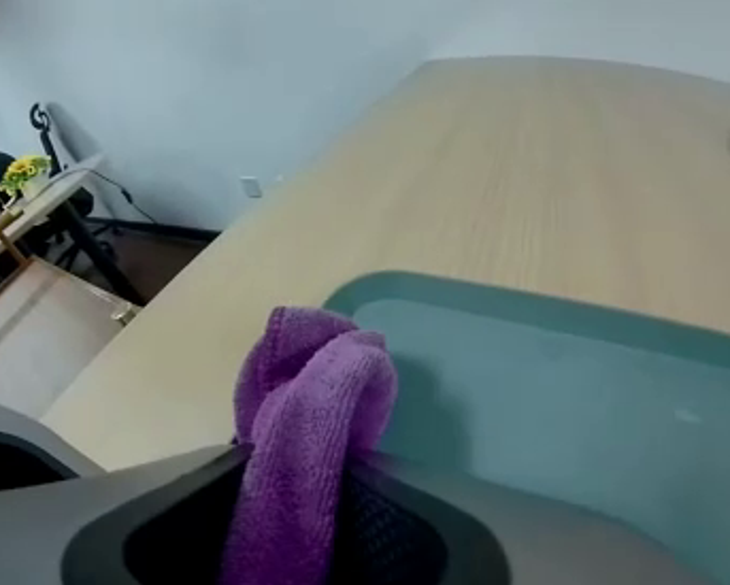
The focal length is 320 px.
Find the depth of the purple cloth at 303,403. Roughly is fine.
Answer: about 0.09m
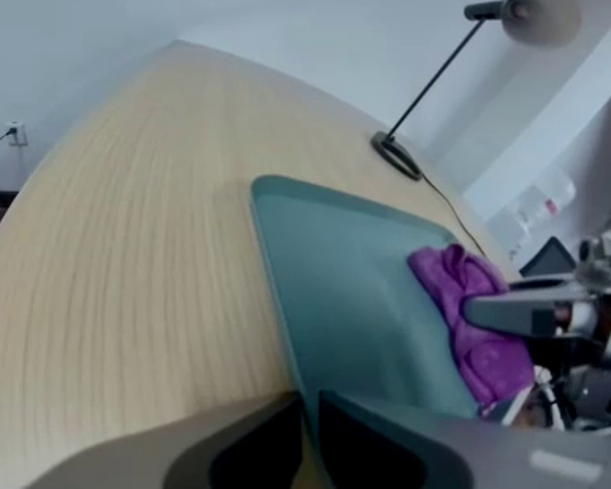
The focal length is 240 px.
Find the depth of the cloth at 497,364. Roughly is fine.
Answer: about 0.15m
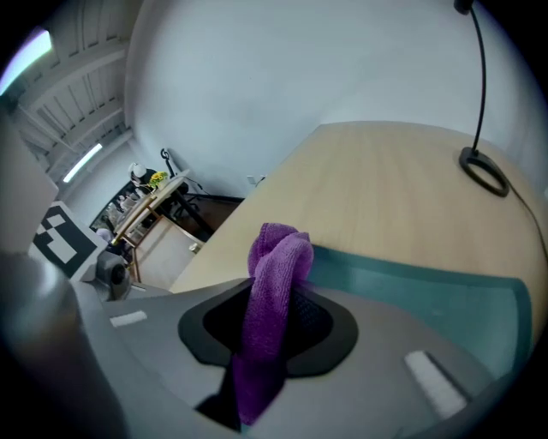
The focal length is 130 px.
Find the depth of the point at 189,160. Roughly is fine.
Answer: about 1.59m
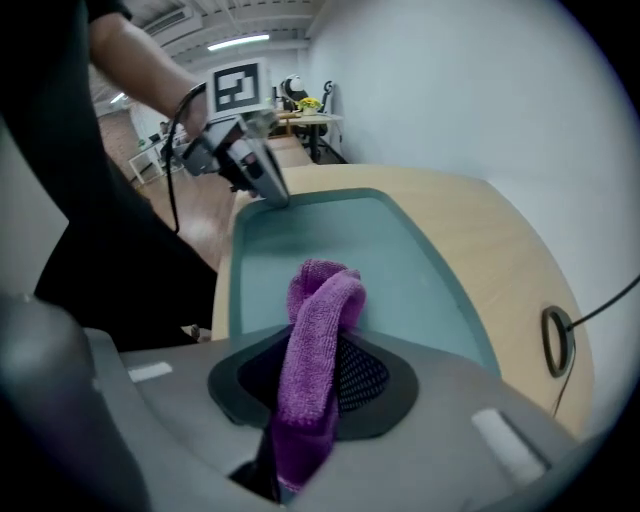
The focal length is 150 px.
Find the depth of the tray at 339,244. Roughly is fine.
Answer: about 0.18m
